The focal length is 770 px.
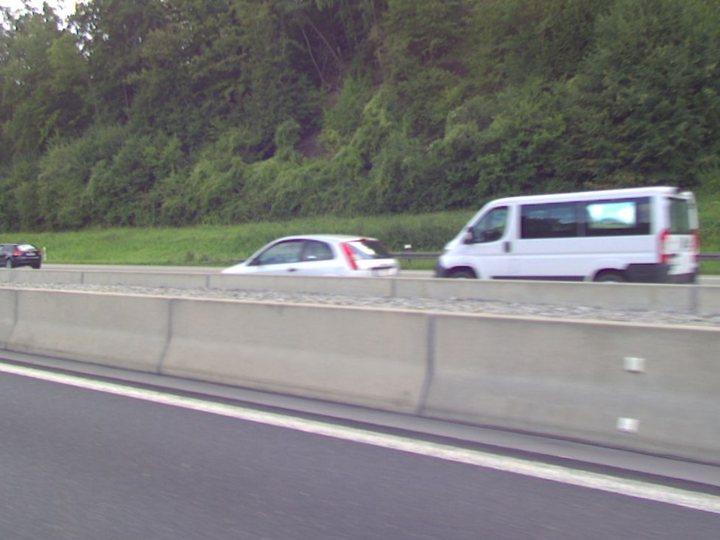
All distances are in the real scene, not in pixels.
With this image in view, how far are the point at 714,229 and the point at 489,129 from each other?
3673 cm

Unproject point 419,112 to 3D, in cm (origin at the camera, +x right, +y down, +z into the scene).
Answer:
(449, -1188, 6043)

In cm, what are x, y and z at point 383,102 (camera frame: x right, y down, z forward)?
(170, -1227, 5823)

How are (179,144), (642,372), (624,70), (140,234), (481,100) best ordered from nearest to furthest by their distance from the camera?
(642,372), (624,70), (481,100), (140,234), (179,144)

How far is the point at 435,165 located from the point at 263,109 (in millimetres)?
20340

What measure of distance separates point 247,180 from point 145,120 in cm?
1968

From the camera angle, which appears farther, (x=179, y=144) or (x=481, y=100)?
(x=179, y=144)

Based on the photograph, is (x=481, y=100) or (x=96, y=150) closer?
(x=481, y=100)

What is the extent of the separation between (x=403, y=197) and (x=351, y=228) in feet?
20.4

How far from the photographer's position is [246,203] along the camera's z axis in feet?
200

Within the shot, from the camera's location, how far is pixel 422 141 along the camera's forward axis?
57.5m

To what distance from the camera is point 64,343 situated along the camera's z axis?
9.94m

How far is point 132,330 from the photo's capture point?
363 inches

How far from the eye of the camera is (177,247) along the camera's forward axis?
2050 inches

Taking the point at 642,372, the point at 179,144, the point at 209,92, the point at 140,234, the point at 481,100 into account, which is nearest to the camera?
the point at 642,372

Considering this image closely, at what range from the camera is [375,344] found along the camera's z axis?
709cm

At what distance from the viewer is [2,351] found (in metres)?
10.8

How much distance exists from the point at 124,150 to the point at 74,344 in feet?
221

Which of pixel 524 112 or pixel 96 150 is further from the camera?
pixel 96 150

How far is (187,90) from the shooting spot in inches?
3001

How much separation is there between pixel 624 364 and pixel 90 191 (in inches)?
2793

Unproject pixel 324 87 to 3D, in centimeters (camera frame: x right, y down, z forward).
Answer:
(-338, -1662, 7191)

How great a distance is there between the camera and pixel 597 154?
148 feet
